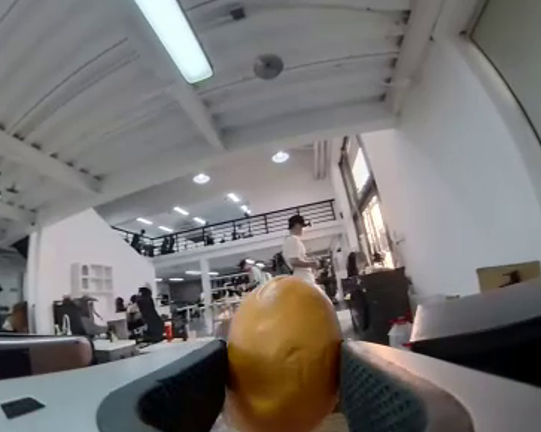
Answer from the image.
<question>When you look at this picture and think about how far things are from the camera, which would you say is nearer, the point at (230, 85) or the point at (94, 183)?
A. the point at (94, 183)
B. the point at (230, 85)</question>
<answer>B.</answer>
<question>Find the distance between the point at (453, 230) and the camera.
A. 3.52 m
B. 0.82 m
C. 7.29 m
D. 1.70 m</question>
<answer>D.</answer>
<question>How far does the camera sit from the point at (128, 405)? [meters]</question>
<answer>0.04 m</answer>
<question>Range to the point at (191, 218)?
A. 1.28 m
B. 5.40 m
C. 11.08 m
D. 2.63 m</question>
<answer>B.</answer>
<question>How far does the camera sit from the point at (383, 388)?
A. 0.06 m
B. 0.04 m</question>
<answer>A.</answer>
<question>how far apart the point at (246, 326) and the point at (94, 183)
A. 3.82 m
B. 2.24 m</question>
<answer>A.</answer>
